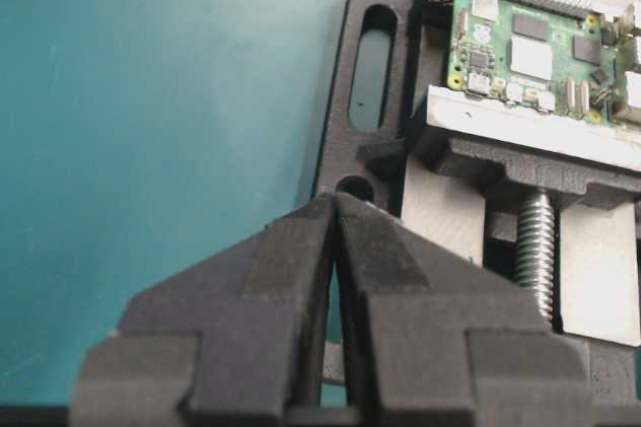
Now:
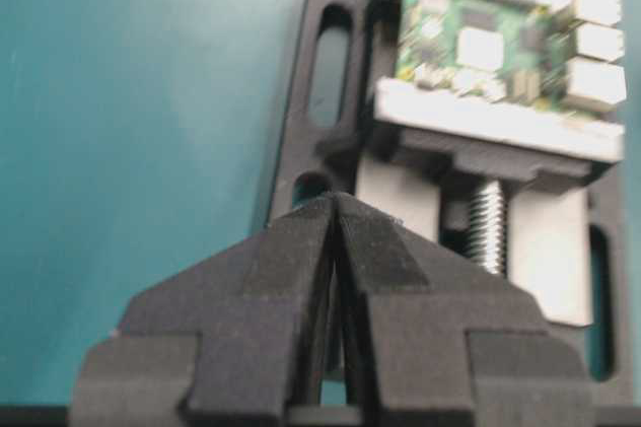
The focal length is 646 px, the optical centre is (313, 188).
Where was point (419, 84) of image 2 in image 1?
[469, 92]
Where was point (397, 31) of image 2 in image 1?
[447, 36]
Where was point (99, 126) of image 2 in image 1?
[137, 123]
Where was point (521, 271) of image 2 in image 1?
[570, 288]
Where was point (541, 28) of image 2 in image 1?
[593, 39]
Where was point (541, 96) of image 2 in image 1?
[592, 109]
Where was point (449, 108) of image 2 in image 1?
[500, 117]
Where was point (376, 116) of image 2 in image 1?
[428, 121]
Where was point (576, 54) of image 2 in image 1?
[631, 66]
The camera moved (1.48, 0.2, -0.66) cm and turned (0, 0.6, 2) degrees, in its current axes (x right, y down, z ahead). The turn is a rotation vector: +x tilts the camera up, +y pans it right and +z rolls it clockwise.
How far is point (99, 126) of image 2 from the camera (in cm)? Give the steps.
Same point in image 1: (137, 123)
Lens distortion: small
Without the rotation = (137, 123) rotated by (0, -0.6, -2) degrees = (128, 129)
Disparity in x = 128 - 99 = 29 px
Pixels from centre = 128 - 313 = -185 px
Depth = (focal length * move right - pixels from centre * move ahead) / disparity = (646 * 1.48 - (-185) * (-0.66)) / 29 = (956.08 - 122.1) / 29 = 833.98 / 29 = 28.8 cm
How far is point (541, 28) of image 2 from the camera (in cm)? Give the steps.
Same point in image 1: (593, 39)
Lens distortion: small
Without the rotation = (593, 39) rotated by (0, -0.6, -2) degrees = (580, 30)
Disparity in x = 580 - 541 = 39 px
Pixels from centre = 580 - 313 = 267 px
Depth = (focal length * move right - pixels from centre * move ahead) / disparity = (646 * 1.48 - 267 * (-0.66)) / 39 = (956.08 - (-176.22)) / 39 = 1132.3 / 39 = 29.0 cm
